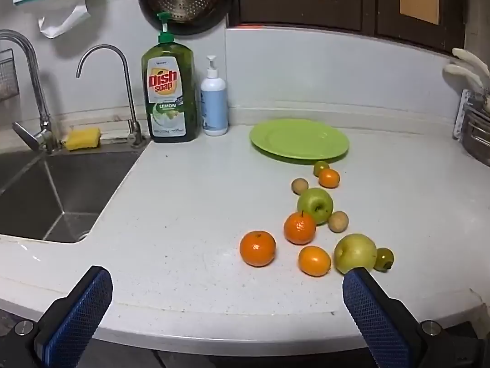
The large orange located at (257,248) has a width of 1.6 inches.
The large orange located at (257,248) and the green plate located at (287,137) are 15.1 inches apart.
